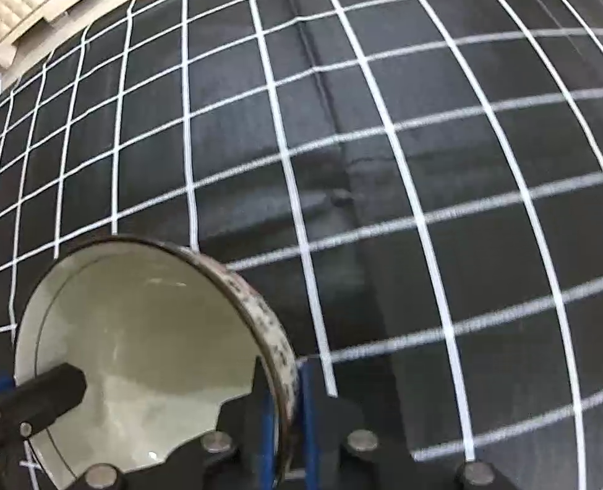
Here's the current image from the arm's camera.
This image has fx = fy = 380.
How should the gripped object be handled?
Hold its rim firmly but gently.
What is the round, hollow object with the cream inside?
It looks like a bowl or cup with a dark rim.
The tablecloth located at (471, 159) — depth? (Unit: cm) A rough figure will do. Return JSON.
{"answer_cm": 16}
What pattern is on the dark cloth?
A grid of white lines.
